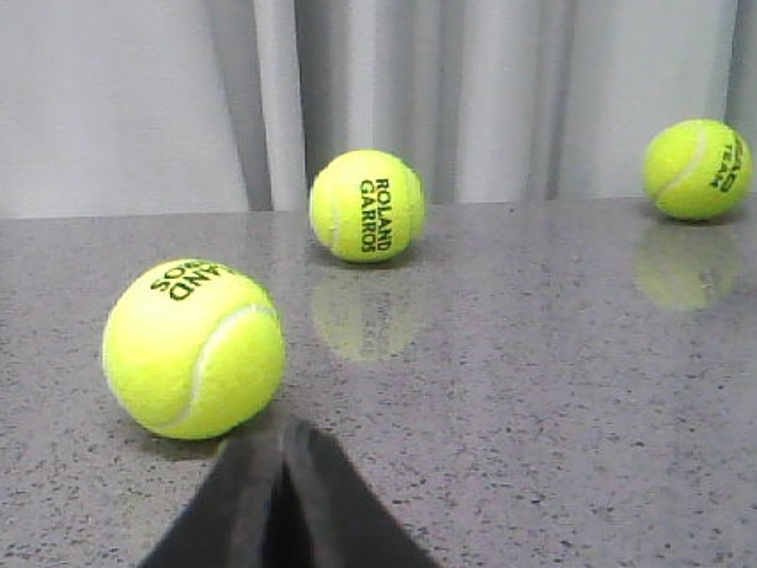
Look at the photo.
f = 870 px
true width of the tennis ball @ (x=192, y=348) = 6.7 centimeters.
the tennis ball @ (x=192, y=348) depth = 29.8 centimeters.
